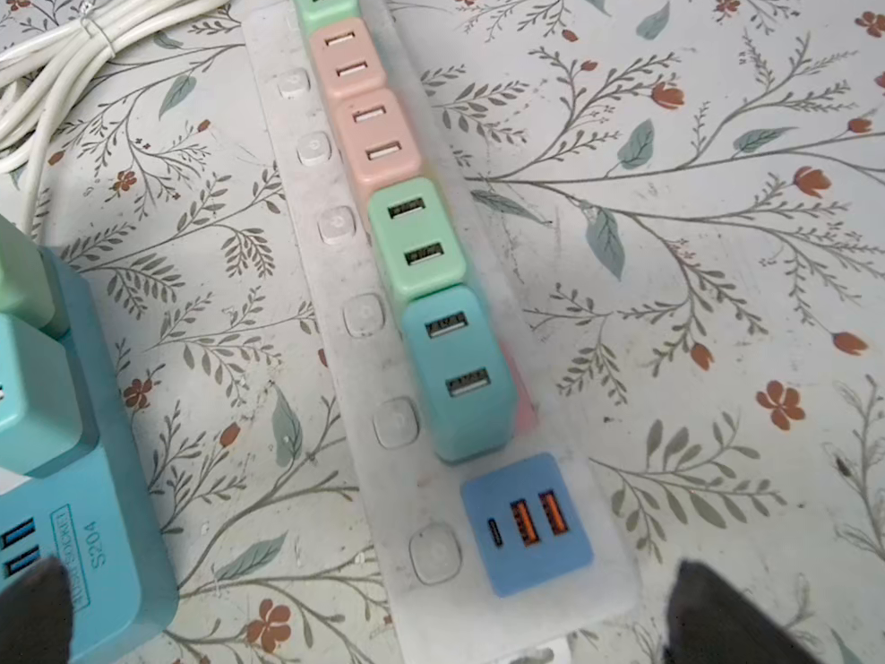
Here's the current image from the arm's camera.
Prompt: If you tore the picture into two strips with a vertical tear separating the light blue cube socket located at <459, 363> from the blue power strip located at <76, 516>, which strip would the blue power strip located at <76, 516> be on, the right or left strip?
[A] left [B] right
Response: [A] left

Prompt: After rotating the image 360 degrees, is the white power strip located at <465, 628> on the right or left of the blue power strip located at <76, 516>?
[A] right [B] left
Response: [A] right

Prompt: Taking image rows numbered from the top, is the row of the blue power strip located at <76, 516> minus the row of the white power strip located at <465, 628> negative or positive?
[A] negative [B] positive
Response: [A] negative

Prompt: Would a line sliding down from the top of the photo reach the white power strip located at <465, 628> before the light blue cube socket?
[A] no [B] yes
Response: [A] no

